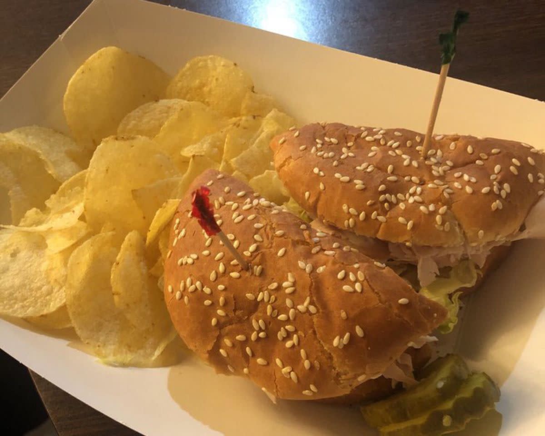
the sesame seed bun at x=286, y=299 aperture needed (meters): 0.068
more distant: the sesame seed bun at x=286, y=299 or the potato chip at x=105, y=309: potato chip
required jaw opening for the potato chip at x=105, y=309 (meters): 0.044
